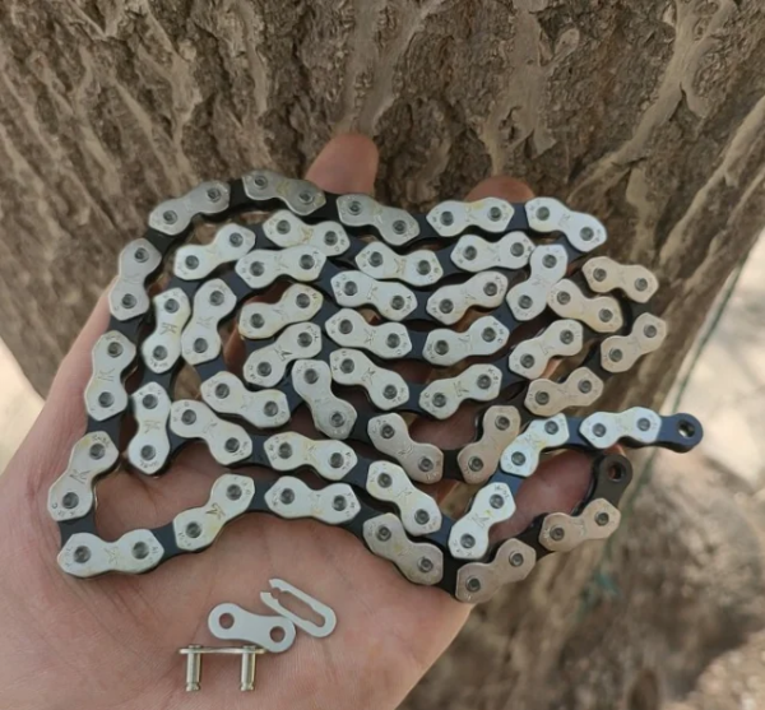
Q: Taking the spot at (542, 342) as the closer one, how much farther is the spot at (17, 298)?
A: The extra depth of the spot at (17, 298) over the spot at (542, 342) is 63 millimetres.
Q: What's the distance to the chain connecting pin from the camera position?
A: The depth of the chain connecting pin is 299 millimetres.
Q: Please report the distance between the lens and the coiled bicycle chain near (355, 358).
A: The distance between the lens and the coiled bicycle chain near (355, 358) is 317 millimetres.
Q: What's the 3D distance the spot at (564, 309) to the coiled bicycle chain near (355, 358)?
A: distance from the spot at (564, 309) to the coiled bicycle chain near (355, 358) is roughly 54 millimetres
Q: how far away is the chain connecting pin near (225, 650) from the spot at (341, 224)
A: The spot at (341, 224) and the chain connecting pin near (225, 650) sit about 109 millimetres from each other.
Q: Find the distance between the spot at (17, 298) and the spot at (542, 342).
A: The segment joining the spot at (17, 298) and the spot at (542, 342) has a length of 164 millimetres.
